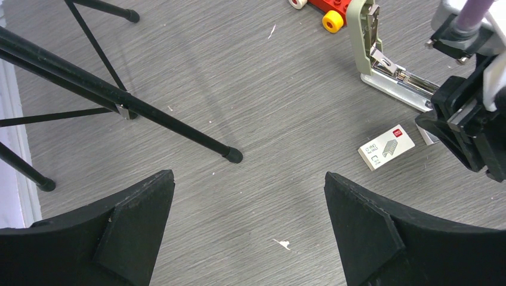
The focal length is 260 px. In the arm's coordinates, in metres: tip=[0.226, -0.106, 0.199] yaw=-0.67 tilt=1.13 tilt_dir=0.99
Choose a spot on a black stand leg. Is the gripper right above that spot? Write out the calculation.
Black stand leg: at (149, 113)
Spot straight below the gripper: (276, 193)
Offset right in the picture ≈ -0.106 m
Offset up in the picture ≈ 0.068 m
Picture right, in the arm's axes = (cos(yaw), sin(yaw)) = (cos(-0.67), sin(-0.67)) = (0.784, -0.621)
Picture up, in the arm's axes = (-sin(yaw), cos(yaw)) = (0.621, 0.784)
Move = offset right × picture right + offset up × picture up = -0.106 × (0.784, -0.621) + 0.068 × (0.621, 0.784) = (-0.041, 0.119) m
Goal = tip + move = (0.226, -0.106) + (-0.041, 0.119) = (0.185, 0.013) m
Length of the move = √((-0.041)² + 0.119²) = 0.126 m
Lined up (within 0.02 m)? 0.126 ≥ 0.02, so no
